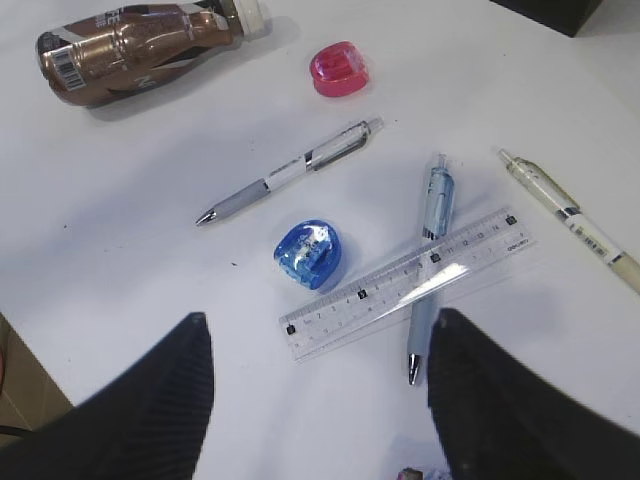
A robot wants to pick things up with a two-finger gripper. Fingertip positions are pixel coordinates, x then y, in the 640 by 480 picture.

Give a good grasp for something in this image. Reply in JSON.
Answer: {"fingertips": [[281, 230], [345, 282]]}

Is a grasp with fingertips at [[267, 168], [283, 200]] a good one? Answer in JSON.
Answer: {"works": true}

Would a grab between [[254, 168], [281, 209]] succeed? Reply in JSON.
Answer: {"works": true}

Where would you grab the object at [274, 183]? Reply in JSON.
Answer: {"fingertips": [[275, 161], [296, 195]]}

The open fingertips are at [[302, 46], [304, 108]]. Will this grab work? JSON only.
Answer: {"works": false, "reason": "slips"}

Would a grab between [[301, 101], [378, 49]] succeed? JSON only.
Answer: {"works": true}

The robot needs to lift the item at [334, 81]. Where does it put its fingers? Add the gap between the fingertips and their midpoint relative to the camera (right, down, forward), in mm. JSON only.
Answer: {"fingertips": [[298, 83], [380, 65]], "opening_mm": 63, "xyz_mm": [13, -111, 374]}

